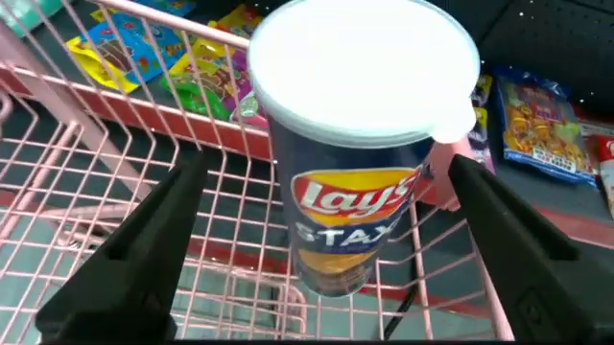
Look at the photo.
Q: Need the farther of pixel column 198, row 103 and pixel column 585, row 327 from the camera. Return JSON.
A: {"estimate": "pixel column 198, row 103"}
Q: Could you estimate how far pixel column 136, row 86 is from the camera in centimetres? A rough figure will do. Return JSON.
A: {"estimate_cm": 46}
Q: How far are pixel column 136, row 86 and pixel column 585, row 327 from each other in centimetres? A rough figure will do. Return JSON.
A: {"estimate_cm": 53}
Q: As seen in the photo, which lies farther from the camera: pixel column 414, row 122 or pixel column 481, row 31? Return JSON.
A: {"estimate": "pixel column 481, row 31"}
